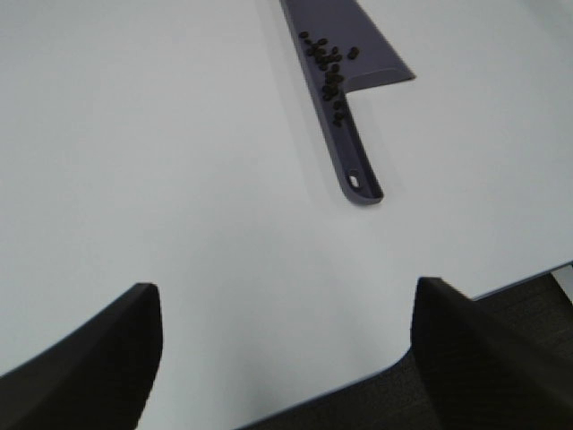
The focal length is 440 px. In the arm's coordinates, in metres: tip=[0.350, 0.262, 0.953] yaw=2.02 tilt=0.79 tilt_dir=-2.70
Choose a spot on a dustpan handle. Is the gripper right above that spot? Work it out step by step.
Dustpan handle: at (358, 165)
Going straight down, the gripper lands at: (275, 366)
Offset right in the image ≈ 0.074 m
Offset up in the image ≈ 0.171 m
Image right, in the arm's axes = (cos(yaw), sin(yaw)) = (cos(2.02), sin(2.02)) = (-0.434, 0.901)
Image up, in the arm's axes = (-sin(yaw), cos(yaw)) = (-0.901, -0.434)
Move = offset right × image right + offset up × image up = 0.074 × (-0.434, 0.901) + 0.171 × (-0.901, -0.434) = (-0.186, -0.008) m
New position = tip + move = (0.350, 0.262) + (-0.186, -0.008) = (0.164, 0.254) m
Length of the move = √((-0.186)² + (-0.008)²) = 0.186 m
Lined up (within 0.02 m)? 0.186 ≥ 0.02, so no
